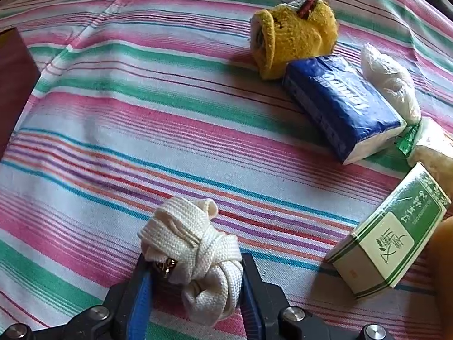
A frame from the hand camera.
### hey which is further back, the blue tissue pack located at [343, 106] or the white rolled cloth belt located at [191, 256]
The blue tissue pack.

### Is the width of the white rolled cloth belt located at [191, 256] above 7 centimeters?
No.

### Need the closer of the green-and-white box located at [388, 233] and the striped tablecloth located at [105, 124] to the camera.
The green-and-white box.

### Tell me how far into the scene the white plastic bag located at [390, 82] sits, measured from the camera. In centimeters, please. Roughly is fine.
Approximately 15 centimeters.

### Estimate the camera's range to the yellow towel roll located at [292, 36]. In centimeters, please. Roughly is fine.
Approximately 17 centimeters.

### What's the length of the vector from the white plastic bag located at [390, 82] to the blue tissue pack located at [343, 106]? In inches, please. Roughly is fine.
Approximately 2 inches.

